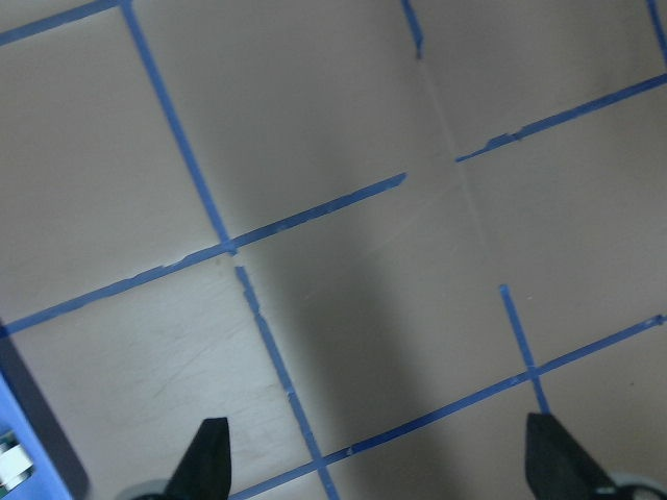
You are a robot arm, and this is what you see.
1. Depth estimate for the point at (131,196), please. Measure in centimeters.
44.4
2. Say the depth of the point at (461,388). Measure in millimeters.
500
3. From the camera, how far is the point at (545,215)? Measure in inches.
19.4
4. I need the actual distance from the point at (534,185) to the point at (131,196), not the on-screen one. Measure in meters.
0.391
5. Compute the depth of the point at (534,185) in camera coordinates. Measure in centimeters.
48.9
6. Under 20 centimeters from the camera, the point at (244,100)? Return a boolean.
false
